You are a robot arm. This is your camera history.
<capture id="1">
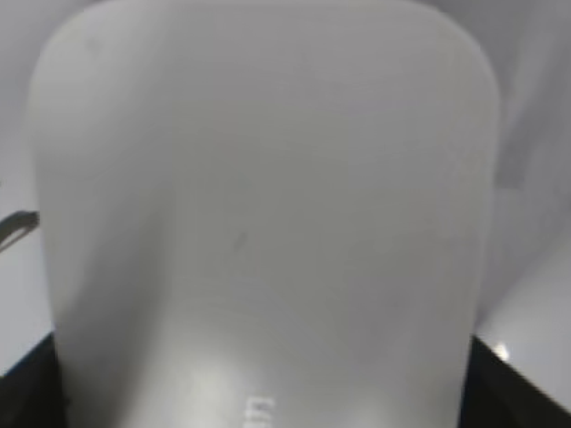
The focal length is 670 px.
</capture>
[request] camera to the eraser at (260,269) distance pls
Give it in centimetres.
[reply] 9.7
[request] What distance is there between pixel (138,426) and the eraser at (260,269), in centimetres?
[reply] 3.3
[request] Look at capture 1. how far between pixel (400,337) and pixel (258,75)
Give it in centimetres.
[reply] 4.4
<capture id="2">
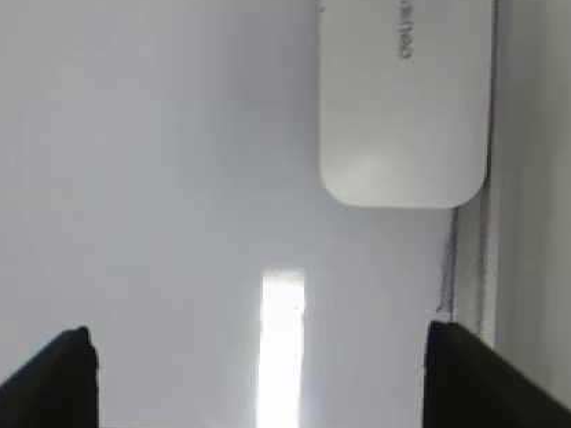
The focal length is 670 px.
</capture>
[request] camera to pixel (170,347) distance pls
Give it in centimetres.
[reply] 29.3
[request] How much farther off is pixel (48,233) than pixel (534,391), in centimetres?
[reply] 20.1
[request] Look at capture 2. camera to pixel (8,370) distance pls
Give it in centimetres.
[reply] 30.1
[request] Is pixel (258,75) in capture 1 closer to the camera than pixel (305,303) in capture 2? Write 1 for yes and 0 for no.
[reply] 1
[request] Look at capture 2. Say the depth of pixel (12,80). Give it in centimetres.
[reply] 29.0
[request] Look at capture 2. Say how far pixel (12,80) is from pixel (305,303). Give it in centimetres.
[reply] 15.8
